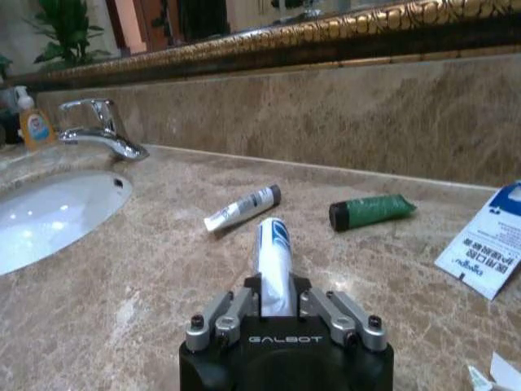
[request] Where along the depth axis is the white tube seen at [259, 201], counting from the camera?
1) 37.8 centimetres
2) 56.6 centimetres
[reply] 1)
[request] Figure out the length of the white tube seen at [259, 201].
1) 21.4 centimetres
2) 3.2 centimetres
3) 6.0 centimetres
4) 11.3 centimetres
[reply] 4)
